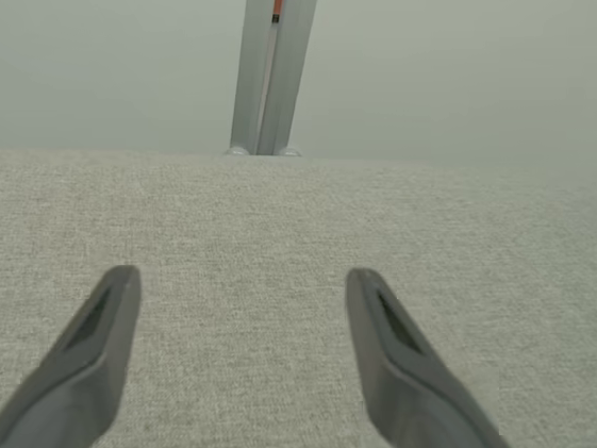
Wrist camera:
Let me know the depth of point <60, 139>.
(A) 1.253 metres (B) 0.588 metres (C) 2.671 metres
(B) 0.588 metres
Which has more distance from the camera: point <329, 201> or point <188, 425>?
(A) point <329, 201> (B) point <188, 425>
(A) point <329, 201>
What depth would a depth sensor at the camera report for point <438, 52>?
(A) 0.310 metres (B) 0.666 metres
(B) 0.666 metres
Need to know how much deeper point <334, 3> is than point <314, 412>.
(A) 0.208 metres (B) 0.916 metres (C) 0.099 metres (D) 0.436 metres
(D) 0.436 metres
